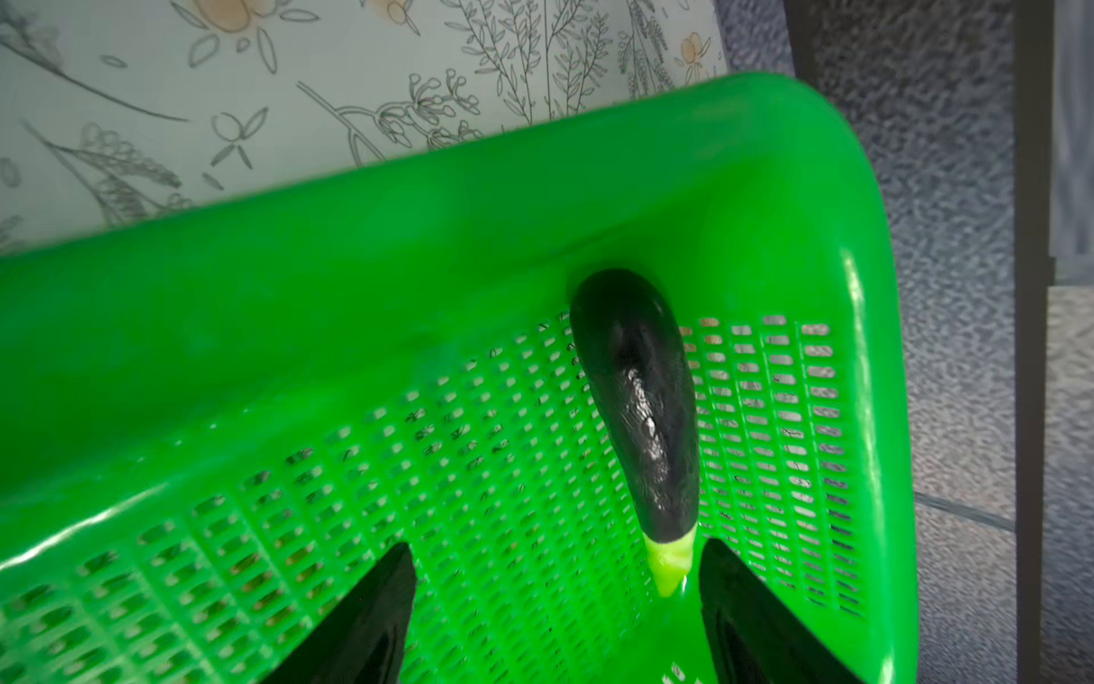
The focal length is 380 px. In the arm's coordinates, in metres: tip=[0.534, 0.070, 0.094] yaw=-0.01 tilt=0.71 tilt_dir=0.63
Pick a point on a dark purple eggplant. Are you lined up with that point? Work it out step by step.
Dark purple eggplant: at (639, 403)
Going straight down, the gripper lands at: (460, 470)
Gap right in the image ≈ 0.052 m
Gap up in the image ≈ 0.026 m
Image right, in the arm's axes = (cos(yaw), sin(yaw)) = (cos(-0.01), sin(-0.01)) = (1.000, -0.010)
Image up, in the arm's axes = (-sin(yaw), cos(yaw)) = (0.010, 1.000)
Move = gap right × image right + gap up × image up = 0.052 × (1.000, -0.010) + 0.026 × (0.010, 1.000) = (0.052, 0.025) m
New position = tip + move = (0.534, 0.070) + (0.052, 0.025) = (0.586, 0.095) m
Distance to move = √(0.052² + 0.025²) = 0.058 m
Lined up (within 0.02 m)? 0.058 ≥ 0.02, so no
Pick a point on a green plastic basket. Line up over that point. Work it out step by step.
Green plastic basket: at (859, 295)
Going straight down, the gripper lands at: (460, 470)
Gap right in the image ≈ 0.080 m
Gap up in the image ≈ 0.061 m
Image right, in the arm's axes = (cos(yaw), sin(yaw)) = (cos(-0.01), sin(-0.01)) = (1.000, -0.010)
Image up, in the arm's axes = (-sin(yaw), cos(yaw)) = (0.010, 1.000)
Move = gap right × image right + gap up × image up = 0.080 × (1.000, -0.010) + 0.061 × (0.010, 1.000) = (0.081, 0.060) m
New position = tip + move = (0.534, 0.070) + (0.081, 0.060) = (0.615, 0.130) m
Distance to move = √(0.081² + 0.060²) = 0.101 m
Lined up to begin with (within 0.02 m)? 0.101 ≥ 0.02, so no
